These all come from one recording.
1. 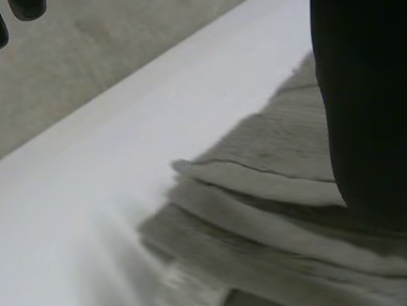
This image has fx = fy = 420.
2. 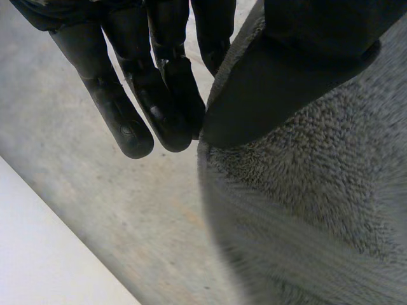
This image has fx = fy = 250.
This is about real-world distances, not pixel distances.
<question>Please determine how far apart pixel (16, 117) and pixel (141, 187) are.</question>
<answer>444 millimeters</answer>
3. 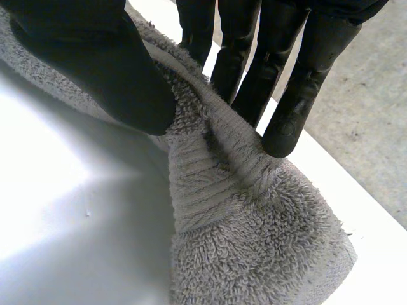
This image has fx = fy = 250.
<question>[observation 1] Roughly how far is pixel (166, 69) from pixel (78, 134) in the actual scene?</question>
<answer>177 millimeters</answer>
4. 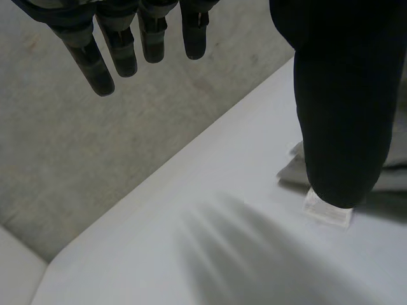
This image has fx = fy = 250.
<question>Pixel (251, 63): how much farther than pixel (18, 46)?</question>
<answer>202 millimeters</answer>
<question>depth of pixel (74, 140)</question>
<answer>606 millimeters</answer>
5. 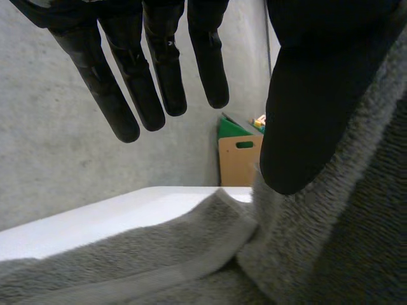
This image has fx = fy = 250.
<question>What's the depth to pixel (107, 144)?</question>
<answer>704 millimeters</answer>
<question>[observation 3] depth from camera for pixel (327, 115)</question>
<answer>635 millimeters</answer>
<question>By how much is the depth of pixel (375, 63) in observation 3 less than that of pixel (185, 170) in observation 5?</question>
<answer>496 millimeters</answer>
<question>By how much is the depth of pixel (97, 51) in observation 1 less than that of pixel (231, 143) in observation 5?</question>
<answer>576 millimeters</answer>
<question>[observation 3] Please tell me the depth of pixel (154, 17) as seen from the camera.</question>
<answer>647 millimeters</answer>
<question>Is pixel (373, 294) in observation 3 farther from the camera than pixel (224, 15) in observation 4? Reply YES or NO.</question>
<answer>NO</answer>
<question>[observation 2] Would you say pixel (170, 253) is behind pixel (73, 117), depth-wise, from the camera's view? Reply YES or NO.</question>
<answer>NO</answer>
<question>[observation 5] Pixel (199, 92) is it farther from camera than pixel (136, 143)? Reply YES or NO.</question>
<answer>YES</answer>
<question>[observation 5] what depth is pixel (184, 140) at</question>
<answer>1061 millimeters</answer>
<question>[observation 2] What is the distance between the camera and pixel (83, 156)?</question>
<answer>656 millimeters</answer>
